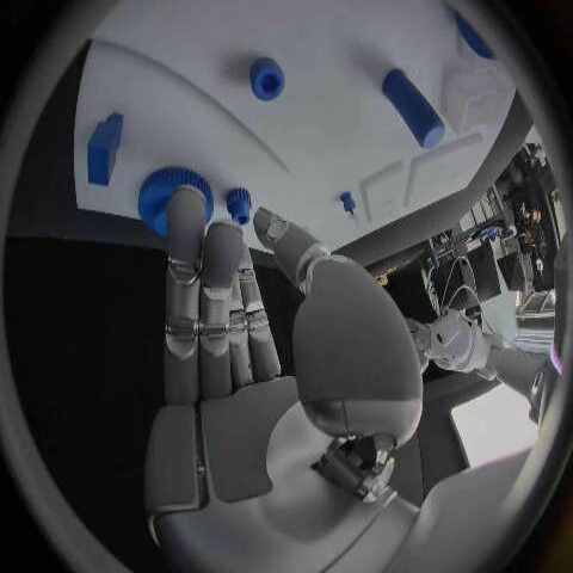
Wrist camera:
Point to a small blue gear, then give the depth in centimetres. (238, 204), 11.8 cm
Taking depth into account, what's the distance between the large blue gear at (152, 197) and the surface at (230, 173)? 5.9 cm
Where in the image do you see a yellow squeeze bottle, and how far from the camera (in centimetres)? I can't find the yellow squeeze bottle in this picture.
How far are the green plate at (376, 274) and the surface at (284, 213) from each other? I don't see any green plate in this image.
